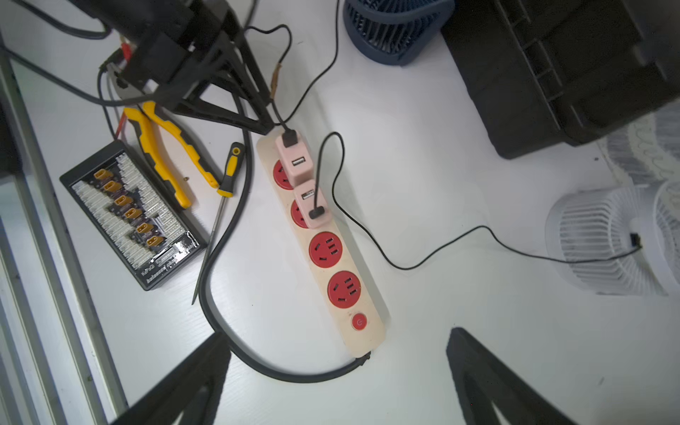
Teleop check — nudging the hand 20 cm forward, would it still be short of the power strip seen at (331,264)? Answer: nope
Along the gripper's pointing direction, would the pink plug adapter seen at (303,192) lie beyond a 10 cm advance? Answer: yep
Which direction and how far sideways to align the fingertips with the pink plug adapter seen at (303,192)? No need to be exact. Use a full sentence. Answer: The lateral offset of the pink plug adapter seen at (303,192) from the gripper fingertips is 4 cm left.
